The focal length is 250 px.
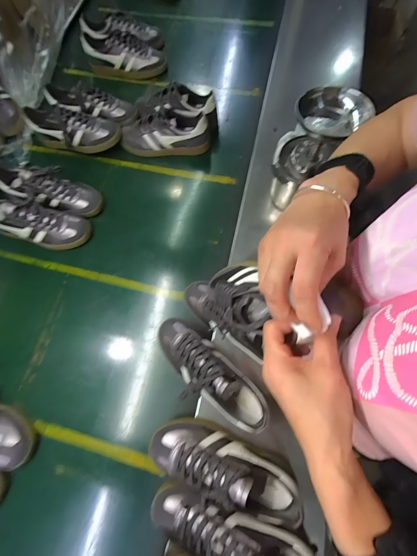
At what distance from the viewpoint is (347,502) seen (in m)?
0.182

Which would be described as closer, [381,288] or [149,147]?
[381,288]

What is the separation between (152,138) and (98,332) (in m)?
0.565

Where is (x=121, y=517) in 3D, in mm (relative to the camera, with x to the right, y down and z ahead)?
(-170, 467, 487)

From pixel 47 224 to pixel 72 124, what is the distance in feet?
1.036

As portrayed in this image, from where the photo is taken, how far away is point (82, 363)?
1.922 feet

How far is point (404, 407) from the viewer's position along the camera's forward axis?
17.5 centimetres

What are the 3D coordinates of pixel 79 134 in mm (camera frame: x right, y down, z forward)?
(-371, -413, 720)

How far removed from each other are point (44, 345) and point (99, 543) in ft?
1.347

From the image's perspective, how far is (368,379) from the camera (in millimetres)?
208

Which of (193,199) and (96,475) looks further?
(193,199)

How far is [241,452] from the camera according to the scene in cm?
43.7

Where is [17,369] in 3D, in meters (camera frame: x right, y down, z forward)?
(-0.472, 0.226, 0.618)

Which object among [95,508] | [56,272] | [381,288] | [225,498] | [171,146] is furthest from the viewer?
[171,146]

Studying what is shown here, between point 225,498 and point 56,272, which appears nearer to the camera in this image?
point 225,498

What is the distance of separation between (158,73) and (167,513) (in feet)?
4.091

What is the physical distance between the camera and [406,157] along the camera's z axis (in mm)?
308

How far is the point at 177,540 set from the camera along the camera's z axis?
41.0 centimetres

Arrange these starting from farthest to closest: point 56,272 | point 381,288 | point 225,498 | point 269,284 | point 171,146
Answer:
point 171,146 > point 56,272 > point 225,498 > point 381,288 > point 269,284

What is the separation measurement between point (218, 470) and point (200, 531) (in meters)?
0.091

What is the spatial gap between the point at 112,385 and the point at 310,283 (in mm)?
528

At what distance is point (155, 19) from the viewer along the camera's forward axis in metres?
1.157

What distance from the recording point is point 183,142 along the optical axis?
729 mm
